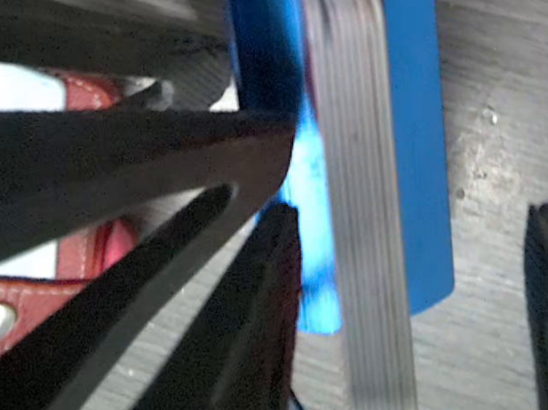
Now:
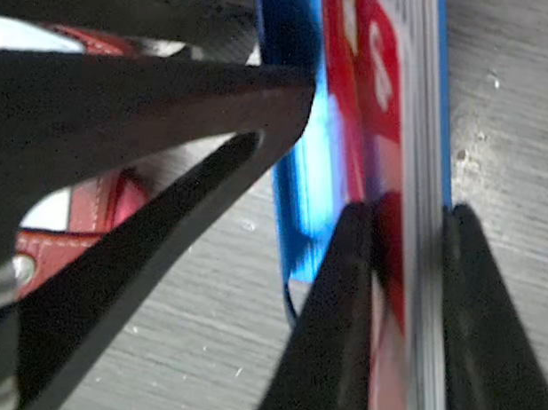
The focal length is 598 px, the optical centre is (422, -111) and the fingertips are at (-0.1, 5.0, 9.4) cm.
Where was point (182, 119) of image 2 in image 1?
[136, 178]
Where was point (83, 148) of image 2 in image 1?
[16, 219]
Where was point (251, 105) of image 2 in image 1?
[219, 156]
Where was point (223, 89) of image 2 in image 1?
[182, 142]
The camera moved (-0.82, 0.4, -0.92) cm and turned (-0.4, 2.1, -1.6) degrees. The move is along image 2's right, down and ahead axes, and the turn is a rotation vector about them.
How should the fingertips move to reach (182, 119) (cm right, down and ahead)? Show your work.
Same point in image 1: (136, 178)
Lens distortion: small
Corrected for the turn = (136, 178) rotated by (0.4, -2.1, 1.6) degrees = (101, 170)
Disparity in x = 101 - 182 = -81 px
Pixels from centre = 101 - 422 = -321 px
Depth = (focal length * move right - pixels from centre * move ahead) / disparity = (598 * (-0.82) - (-321) * (-0.92)) / (-81) = (-490.36 - 295.32) / (-81) = -785.68 / (-81) = 9.7 cm
Right of the camera ≈ -3.9 cm
Down from the camera ≈ 3.5 cm
From the fingertips = (right, down, depth) - fingertips = (-3.9, 3.5, 9.7) - (-0.1, 5.0, 9.4) = (-3.8, -1.5, 0.3) cm
Would closing now pinch that exact spot? maybe
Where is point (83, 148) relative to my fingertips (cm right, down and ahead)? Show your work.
Same point in image 1: (16, 219)
Lens distortion: small
Corrected for the turn = (16, 219) rotated by (0.4, -2.1, 1.6) degrees = (-25, 210)
Disparity in x = -25 - 83 = -108 px
Pixels from centre = -25 - 422 = -447 px
Depth = (focal length * move right - pixels from centre * move ahead) / disparity = (598 * (-0.82) - (-447) * (-0.92)) / (-108) = (-490.36 - 411.24) / (-108) = -901.6 / (-108) = 8.3 cm
Right of the camera ≈ -4.7 cm
Down from the camera ≈ 3.4 cm
From the fingertips = (right, down, depth) - fingertips = (-4.7, 3.4, 8.3) - (-0.1, 5.0, 9.4) = (-4.6, -1.6, -1.1) cm
Would closing now pinch that exact spot? no
